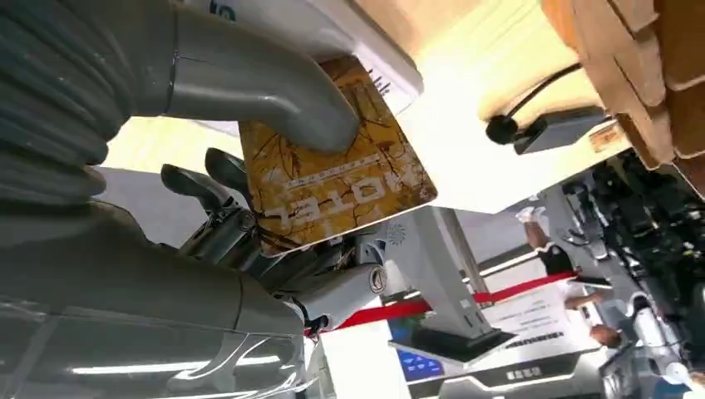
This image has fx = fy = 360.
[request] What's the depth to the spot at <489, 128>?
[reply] 1.0 ft.
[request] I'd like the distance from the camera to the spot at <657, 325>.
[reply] 5.2 ft.
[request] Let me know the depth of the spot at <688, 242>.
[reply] 5.3 ft.
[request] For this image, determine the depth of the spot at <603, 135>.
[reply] 1.5 ft.
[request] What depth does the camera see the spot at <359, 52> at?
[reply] 0.6 ft.
